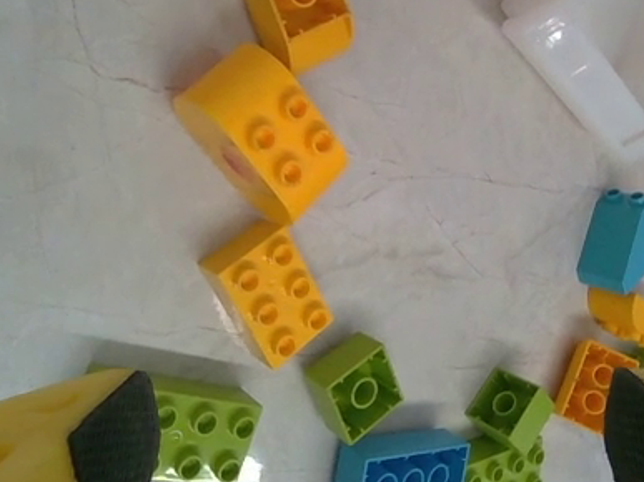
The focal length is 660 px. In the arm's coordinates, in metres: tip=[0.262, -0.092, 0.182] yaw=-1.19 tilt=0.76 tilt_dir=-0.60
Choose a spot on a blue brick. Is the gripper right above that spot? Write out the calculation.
Blue brick: pixel (401, 479)
Going straight down, the gripper lands at: (76, 238)
Offset right in the picture ≈ 0.128 m
Offset up in the picture ≈ -0.124 m
Picture right, in the arm's axes = (cos(yaw), sin(yaw)) = (cos(-1.19), sin(-1.19)) = (0.372, -0.928)
Picture up, in the arm's axes = (-sin(yaw), cos(yaw)) = (0.928, 0.372)
Move = offset right × picture right + offset up × picture up = 0.128 × (0.372, -0.928) + (-0.124) × (0.928, 0.372) = (-0.067, -0.165) m
New position = tip + move = (0.262, -0.092) + (-0.067, -0.165) = (0.195, -0.257) m
Distance to move = √((-0.067)² + (-0.165)²) = 0.178 m
Lined up (within 0.02 m)? 0.178 ≥ 0.02, so no
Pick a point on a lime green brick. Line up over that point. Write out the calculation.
Lime green brick: pixel (195, 422)
Going straight down, the gripper lands at: (76, 238)
Offset right in the picture ≈ 0.033 m
Offset up in the picture ≈ -0.069 m
Picture right, in the arm's axes = (cos(yaw), sin(yaw)) = (cos(-1.19), sin(-1.19)) = (0.372, -0.928)
Picture up, in the arm's axes = (-sin(yaw), cos(yaw)) = (0.928, 0.372)
Move = offset right × picture right + offset up × picture up = 0.033 × (0.372, -0.928) + (-0.069) × (0.928, 0.372) = (-0.052, -0.056) m
New position = tip + move = (0.262, -0.092) + (-0.052, -0.056) = (0.210, -0.148) m
Distance to move = √((-0.052)² + (-0.056)²) = 0.076 m
Already lined up (within 0.02 m)? 0.076 ≥ 0.02, so no
